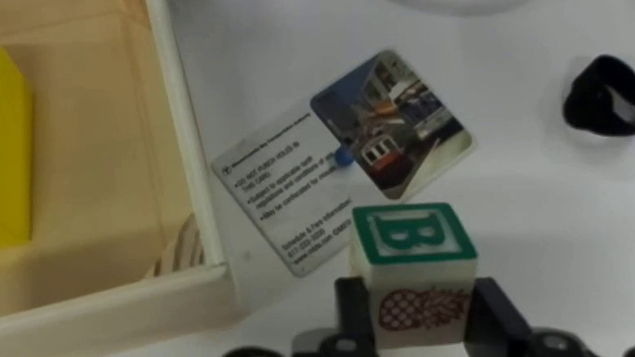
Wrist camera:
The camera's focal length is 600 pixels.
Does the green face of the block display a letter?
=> Yes, the green face of the block displays the letter B.
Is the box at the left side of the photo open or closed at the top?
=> The box is open at the top.
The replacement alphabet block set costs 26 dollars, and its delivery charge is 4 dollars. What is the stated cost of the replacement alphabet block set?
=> The replacement alphabet block set costs 26 dollars.
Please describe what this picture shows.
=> The picture shows a block bearing the letter B and a pineapple image between dark gripper fingers, above a white surface with a printed card, a black object and a pale wooden box containing a yellow object.
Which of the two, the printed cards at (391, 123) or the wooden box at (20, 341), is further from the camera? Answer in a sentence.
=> The printed cards is deeper.
